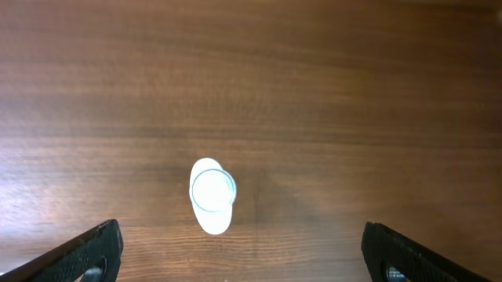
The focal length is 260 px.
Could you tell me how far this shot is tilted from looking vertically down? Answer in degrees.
approx. 19°
